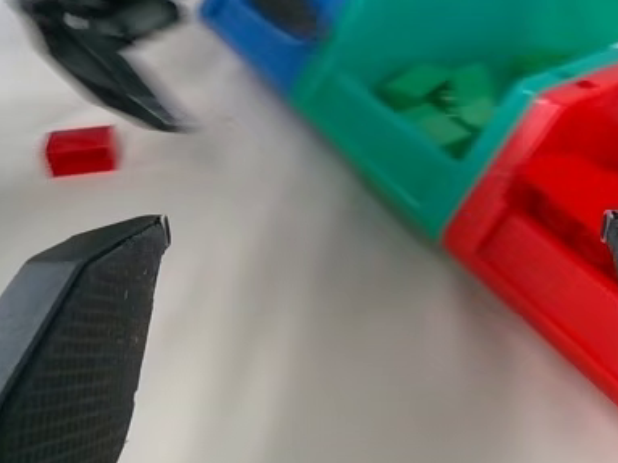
Question: Would point x=288, y=310 be more than 20 inches from the camera in this shot?
Answer: no

Question: Please tell me the depth of point x=580, y=107 as seen from the camera. Answer in a sentence.
Answer: Point x=580, y=107 is at a depth of 8.4 inches.

Question: What distance separates point x=125, y=420 from point x=288, y=310? Answer in a sentence.
Answer: The actual distance between point x=125, y=420 and point x=288, y=310 is close to 6.8 inches.

Question: Find the depth of point x=125, y=420. Answer in a sentence.
Answer: Measured from the camera, point x=125, y=420 is 3.4 inches away.

Question: please estimate depth for point x=554, y=346
Answer in a sentence.
Answer: The depth of point x=554, y=346 is 8.4 inches.

Question: How far is it from point x=273, y=265 over to point x=580, y=107? Answer in a sentence.
Answer: The Euclidean distance from point x=273, y=265 to point x=580, y=107 measures 5.5 inches.

